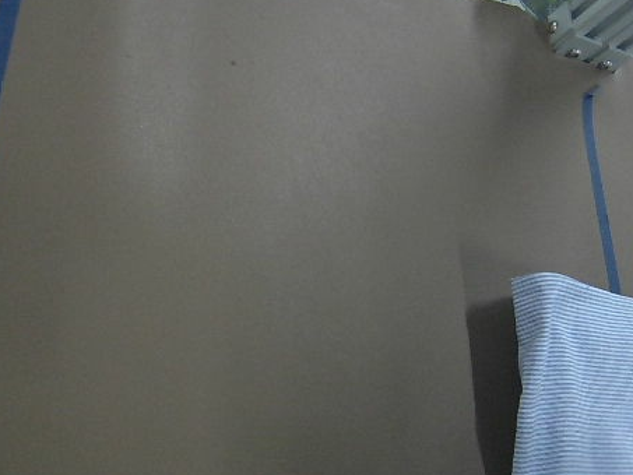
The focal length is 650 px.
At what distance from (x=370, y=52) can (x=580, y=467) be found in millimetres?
278

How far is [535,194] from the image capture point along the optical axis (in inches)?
17.58

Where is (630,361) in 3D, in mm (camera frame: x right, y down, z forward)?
(191, 75, 398)

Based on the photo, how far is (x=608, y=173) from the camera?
48.7 centimetres

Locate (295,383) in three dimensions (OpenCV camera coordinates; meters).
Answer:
(-0.010, 0.073, 0.322)

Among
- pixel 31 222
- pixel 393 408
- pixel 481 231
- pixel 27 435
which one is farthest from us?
pixel 481 231

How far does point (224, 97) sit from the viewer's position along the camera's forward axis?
0.37 m

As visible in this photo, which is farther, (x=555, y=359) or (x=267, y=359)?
(x=555, y=359)

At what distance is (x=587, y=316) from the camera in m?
0.39

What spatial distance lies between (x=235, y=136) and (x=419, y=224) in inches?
4.81

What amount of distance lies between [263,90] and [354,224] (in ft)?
0.31

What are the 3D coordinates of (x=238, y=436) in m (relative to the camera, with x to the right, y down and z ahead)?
(-0.037, 0.093, 0.301)

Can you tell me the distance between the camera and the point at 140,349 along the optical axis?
29.6 centimetres

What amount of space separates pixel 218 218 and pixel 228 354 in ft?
0.23

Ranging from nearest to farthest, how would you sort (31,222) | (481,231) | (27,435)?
(27,435) → (31,222) → (481,231)

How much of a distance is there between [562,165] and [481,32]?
0.11 meters

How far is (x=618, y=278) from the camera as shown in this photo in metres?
0.45

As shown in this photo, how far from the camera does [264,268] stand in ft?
1.11

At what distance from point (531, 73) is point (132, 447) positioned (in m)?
0.38

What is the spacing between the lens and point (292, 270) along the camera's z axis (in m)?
0.34

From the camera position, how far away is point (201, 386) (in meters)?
0.30

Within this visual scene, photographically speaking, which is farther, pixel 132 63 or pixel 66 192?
pixel 132 63

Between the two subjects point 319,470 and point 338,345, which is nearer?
point 319,470
